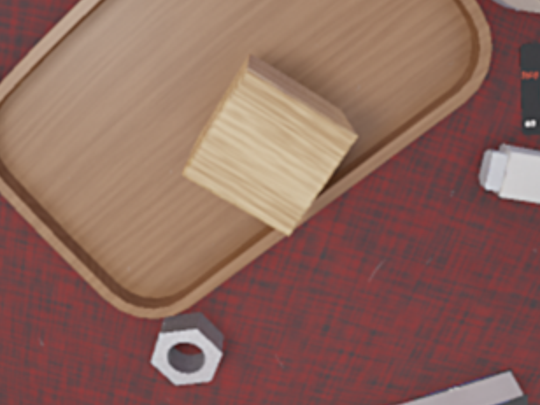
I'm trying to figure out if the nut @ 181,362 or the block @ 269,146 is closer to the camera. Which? block
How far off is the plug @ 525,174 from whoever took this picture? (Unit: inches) 12.2
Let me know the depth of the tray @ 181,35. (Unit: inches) 11.6
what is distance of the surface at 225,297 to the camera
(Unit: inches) 13.9
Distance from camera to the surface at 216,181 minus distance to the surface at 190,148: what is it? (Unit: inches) -2.2
